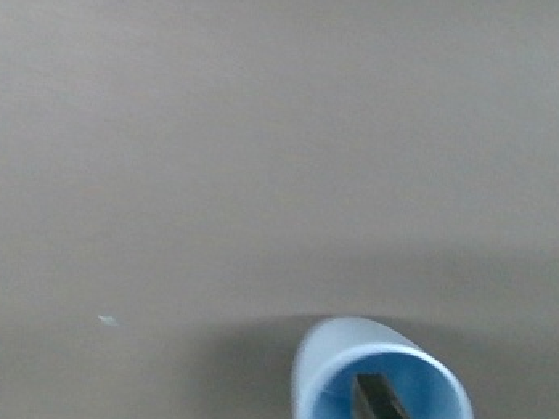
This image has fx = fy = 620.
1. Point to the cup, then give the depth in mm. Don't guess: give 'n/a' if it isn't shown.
<333, 398>, 388 millimetres
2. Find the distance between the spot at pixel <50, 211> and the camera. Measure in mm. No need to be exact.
approx. 370 millimetres
